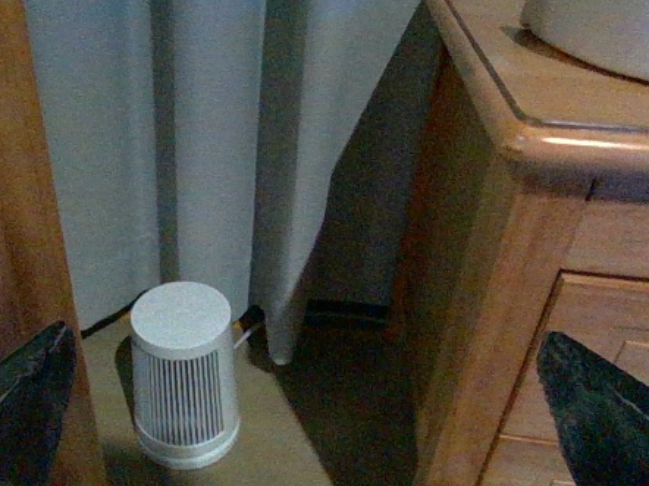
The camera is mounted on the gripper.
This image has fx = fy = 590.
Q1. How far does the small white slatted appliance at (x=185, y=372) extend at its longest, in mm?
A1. about 235 mm

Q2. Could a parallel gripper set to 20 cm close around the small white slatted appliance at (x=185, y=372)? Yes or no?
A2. yes

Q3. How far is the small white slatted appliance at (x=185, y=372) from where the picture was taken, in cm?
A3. about 66.7 cm

